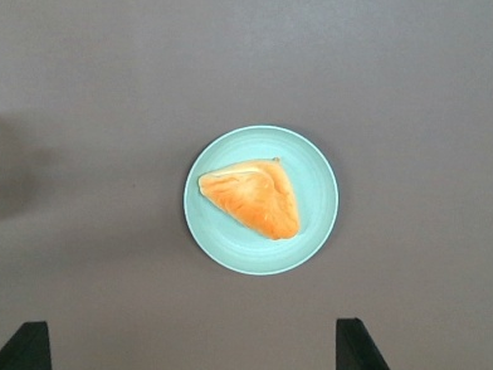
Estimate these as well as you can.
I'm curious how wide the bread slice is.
0.095 metres
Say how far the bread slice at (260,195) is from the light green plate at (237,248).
0.087 metres
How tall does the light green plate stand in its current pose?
0.018 metres
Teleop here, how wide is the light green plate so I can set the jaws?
0.202 metres
